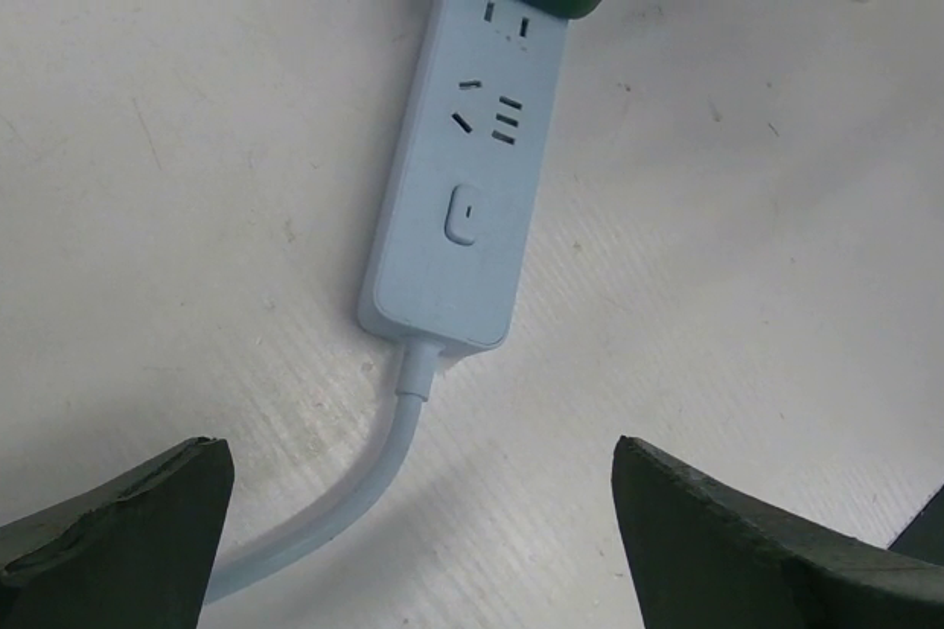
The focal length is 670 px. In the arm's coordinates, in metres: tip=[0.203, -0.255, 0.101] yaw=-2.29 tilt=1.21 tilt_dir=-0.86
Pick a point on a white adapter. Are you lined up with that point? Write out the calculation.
White adapter: at (440, 288)
Spot straight below the gripper: (365, 472)
Offset right in the image ~ 0.014 m
Offset up in the image ~ 0.052 m
Image right, in the arm's axes = (cos(yaw), sin(yaw)) = (cos(-2.29), sin(-2.29)) = (-0.659, -0.752)
Image up, in the arm's axes = (-sin(yaw), cos(yaw)) = (0.752, -0.659)
Move = offset right * image right + offset up * image up = 0.014 * (-0.659, -0.752) + 0.052 * (0.752, -0.659) = (0.030, -0.045) m
New position = tip + move = (0.203, -0.255) + (0.030, -0.045) = (0.233, -0.300) m
Length of the move = sqrt(0.030**2 + (-0.045)**2) = 0.054 m
Lined up (within 0.02 m)? 0.054 >= 0.02, so no
